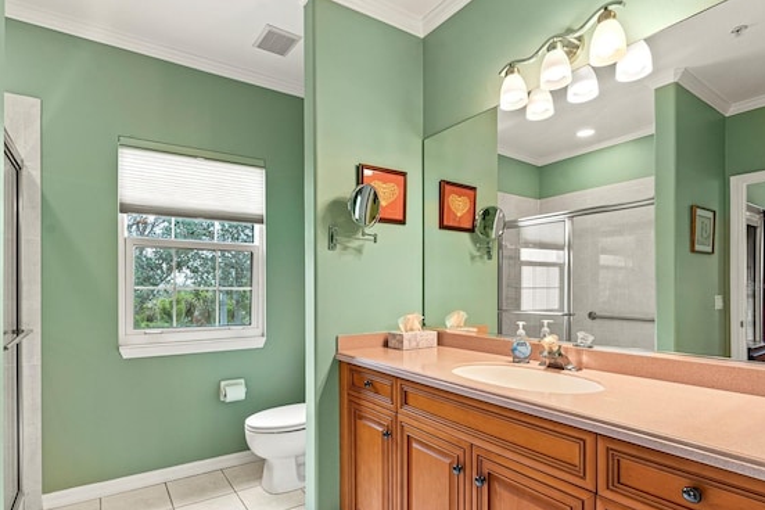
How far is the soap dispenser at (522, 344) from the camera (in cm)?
172.0
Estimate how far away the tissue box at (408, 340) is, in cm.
210.9
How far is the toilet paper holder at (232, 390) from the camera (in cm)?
269.9
